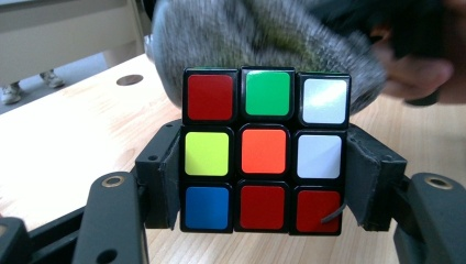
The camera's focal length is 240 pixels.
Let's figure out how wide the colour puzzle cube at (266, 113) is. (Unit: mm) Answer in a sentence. To grasp the colour puzzle cube at (266, 113), the gripper must open about 59 mm.
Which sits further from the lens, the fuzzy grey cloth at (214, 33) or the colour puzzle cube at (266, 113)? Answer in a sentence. When the colour puzzle cube at (266, 113) and the fuzzy grey cloth at (214, 33) are compared by camera distance, the farther is the fuzzy grey cloth.
